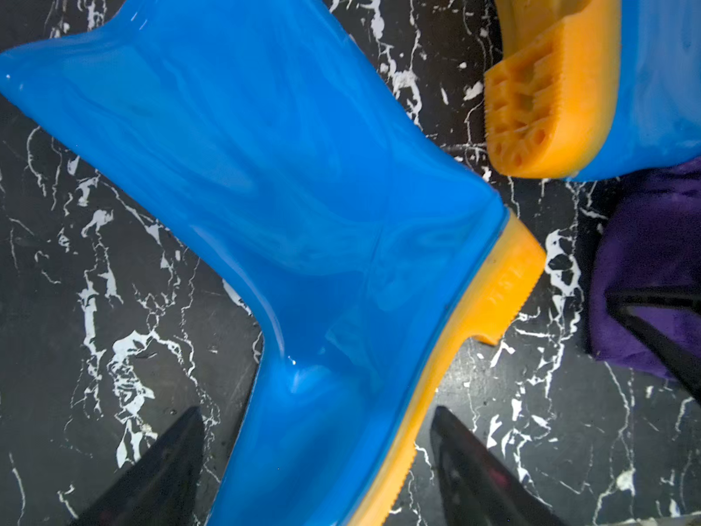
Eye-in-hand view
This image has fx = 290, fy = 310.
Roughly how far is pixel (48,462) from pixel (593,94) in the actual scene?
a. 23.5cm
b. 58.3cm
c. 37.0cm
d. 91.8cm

c

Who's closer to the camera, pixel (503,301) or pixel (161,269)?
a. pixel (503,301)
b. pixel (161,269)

a

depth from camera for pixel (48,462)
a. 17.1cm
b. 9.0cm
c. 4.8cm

a

